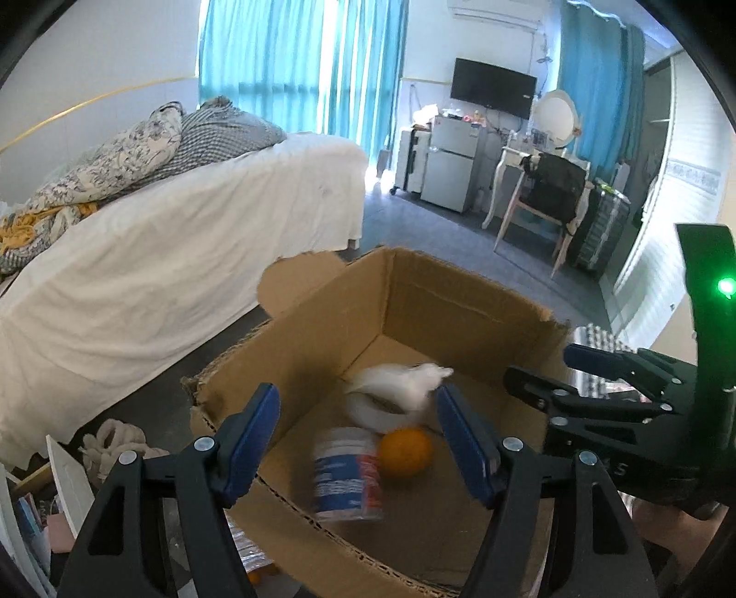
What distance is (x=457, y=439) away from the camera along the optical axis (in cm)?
8.4

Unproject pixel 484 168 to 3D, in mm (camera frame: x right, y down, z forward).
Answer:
(1121, -1292, 2068)

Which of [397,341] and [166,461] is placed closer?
[166,461]

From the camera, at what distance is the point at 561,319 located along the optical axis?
49.07 inches

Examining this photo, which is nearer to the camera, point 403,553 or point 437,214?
point 403,553

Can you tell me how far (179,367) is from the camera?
0.809 metres

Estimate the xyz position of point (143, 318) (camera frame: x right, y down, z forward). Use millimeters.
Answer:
(-579, 8, 612)

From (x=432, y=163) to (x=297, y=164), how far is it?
5.092 ft

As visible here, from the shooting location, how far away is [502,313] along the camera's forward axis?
0.948 ft

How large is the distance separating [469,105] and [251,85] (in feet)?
6.364

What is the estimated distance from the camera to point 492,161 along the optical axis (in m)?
1.992

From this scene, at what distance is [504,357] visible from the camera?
0.311 metres

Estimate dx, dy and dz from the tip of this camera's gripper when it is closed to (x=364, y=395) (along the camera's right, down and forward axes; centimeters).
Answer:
(0.9, 5.2, 16.9)

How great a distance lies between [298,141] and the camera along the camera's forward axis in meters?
1.115

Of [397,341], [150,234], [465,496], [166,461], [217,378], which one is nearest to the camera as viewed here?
[166,461]

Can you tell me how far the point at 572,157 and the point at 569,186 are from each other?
0.836 meters

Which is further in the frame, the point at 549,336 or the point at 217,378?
the point at 549,336

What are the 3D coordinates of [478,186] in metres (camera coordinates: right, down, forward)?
(1.089, -1.152, 2.175)

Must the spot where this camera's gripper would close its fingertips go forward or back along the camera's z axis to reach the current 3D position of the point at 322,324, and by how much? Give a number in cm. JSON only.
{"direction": "forward", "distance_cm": 14.2}

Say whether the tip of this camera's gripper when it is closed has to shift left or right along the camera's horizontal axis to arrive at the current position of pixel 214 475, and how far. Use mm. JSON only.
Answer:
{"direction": "left", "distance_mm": 39}

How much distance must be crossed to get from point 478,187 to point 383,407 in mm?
2499

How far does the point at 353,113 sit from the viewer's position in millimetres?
2536

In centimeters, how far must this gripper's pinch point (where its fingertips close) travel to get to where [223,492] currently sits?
8.2

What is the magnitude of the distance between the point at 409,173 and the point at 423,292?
224.5 cm

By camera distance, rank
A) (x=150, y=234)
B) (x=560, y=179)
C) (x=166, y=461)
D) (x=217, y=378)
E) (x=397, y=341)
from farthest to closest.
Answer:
(x=560, y=179)
(x=150, y=234)
(x=397, y=341)
(x=217, y=378)
(x=166, y=461)

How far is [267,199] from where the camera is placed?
33.80 inches

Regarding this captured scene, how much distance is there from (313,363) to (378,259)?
0.445 feet
